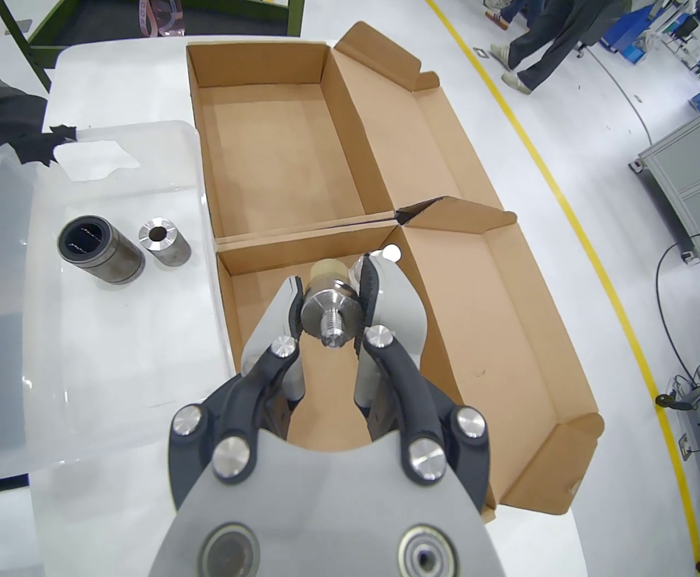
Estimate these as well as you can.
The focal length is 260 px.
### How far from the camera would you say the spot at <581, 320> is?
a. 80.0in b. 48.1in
b

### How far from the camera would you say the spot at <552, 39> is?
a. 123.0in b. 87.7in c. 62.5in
c

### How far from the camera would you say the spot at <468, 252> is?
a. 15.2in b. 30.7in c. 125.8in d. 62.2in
a

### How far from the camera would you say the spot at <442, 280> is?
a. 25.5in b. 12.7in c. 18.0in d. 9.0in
b

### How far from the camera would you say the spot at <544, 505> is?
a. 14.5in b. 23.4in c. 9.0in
c

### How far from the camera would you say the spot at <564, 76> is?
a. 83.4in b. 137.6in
a

